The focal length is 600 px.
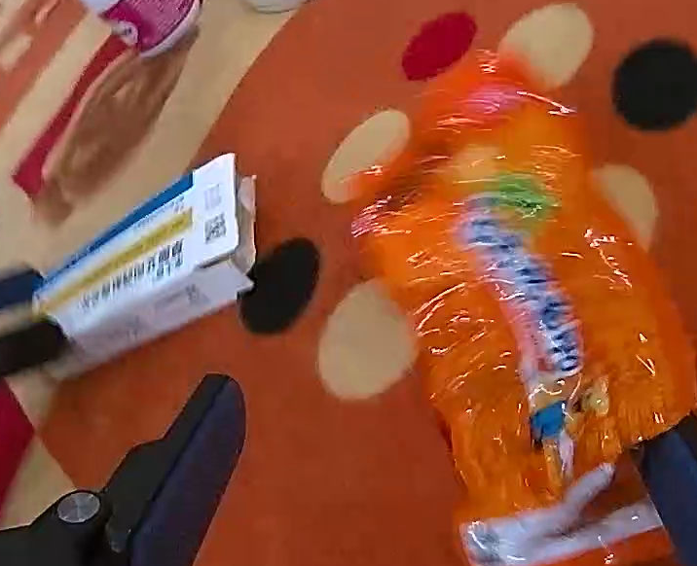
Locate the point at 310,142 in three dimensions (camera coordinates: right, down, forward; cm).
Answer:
(-1.5, -5.1, 21.7)

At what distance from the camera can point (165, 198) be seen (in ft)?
0.700

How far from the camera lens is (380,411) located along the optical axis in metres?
0.160

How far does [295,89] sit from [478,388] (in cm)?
16.8

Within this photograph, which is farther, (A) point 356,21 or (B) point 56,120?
(B) point 56,120

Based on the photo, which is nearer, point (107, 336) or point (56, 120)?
point (107, 336)

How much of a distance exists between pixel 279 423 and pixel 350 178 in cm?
8.2

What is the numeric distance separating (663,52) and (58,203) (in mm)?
300

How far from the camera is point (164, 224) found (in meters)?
0.208

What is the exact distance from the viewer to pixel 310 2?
0.849ft

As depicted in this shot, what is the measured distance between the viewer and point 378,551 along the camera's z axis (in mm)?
145

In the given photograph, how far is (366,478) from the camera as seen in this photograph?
0.154 m

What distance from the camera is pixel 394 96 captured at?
204 millimetres

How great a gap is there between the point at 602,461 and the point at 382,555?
73 millimetres

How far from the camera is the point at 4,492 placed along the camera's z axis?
24.0 cm

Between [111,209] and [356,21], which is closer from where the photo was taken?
[356,21]

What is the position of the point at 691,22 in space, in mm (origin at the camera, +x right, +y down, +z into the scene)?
(106, -81, 153)

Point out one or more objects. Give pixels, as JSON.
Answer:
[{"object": "orange snack wrapper", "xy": [520, 297]}]
